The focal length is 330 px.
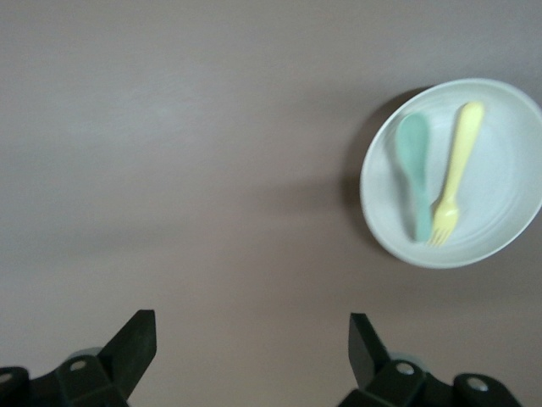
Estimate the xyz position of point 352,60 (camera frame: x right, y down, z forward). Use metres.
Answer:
(0.081, -0.150, 0.334)

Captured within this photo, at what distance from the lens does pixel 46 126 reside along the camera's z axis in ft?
1.146

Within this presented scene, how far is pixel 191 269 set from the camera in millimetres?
398

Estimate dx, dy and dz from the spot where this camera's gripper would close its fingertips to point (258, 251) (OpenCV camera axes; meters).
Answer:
(-0.007, -0.010, 0.228)

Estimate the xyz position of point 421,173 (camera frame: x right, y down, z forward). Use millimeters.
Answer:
(162, -37, 358)

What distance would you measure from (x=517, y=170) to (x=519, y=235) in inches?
3.25

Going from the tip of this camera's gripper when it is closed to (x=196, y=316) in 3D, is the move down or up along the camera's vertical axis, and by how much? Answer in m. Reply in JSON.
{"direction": "down", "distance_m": 0.077}

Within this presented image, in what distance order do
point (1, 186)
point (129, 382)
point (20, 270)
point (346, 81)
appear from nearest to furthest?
point (129, 382), point (346, 81), point (1, 186), point (20, 270)

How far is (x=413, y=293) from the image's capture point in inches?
16.17

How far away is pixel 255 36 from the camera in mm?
326

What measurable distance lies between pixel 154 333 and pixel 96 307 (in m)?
0.317

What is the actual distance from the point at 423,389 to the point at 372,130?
0.977 ft

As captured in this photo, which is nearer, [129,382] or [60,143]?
[129,382]

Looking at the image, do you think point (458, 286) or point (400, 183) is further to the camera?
point (458, 286)

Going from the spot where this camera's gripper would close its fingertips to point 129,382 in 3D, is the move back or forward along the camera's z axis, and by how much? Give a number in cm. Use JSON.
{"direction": "back", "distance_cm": 4.1}

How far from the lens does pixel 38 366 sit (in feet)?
1.436

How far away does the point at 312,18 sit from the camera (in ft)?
1.057

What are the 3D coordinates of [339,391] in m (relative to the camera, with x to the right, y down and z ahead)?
(0.091, 0.255, 0.452)

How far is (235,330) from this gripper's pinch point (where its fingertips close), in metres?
0.279

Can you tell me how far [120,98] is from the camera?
342 mm

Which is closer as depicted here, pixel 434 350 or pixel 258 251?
pixel 258 251

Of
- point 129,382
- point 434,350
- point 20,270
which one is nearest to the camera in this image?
point 129,382

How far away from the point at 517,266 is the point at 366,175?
9.10 inches

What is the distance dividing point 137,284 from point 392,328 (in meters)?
0.329

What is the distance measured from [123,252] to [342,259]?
0.864 feet

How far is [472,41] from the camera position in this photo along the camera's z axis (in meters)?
0.329

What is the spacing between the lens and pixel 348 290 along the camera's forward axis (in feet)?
1.340
